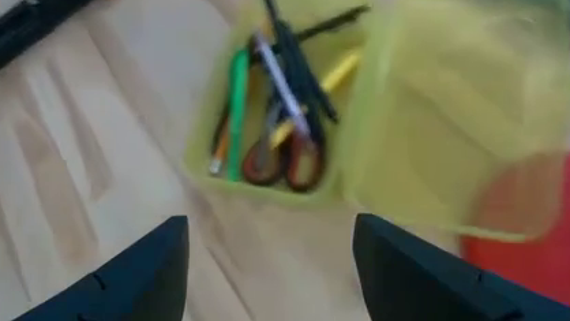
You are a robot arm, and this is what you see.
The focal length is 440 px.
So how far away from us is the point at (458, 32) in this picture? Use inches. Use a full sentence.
The depth of the point at (458, 32) is 16.8 in.
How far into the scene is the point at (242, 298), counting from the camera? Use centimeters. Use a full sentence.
From the viewpoint of this photo, the point at (242, 298) is 36.1 cm away.
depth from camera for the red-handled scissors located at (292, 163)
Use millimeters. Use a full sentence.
The range from the camera to the red-handled scissors located at (292, 163) is 395 mm.
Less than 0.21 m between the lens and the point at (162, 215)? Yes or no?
No
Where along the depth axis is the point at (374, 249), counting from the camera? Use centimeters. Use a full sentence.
Relative to the camera, the point at (374, 249) sits at a depth of 9.4 cm.
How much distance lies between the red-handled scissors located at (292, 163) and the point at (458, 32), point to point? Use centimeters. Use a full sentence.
The red-handled scissors located at (292, 163) and the point at (458, 32) sit about 19.8 cm from each other.
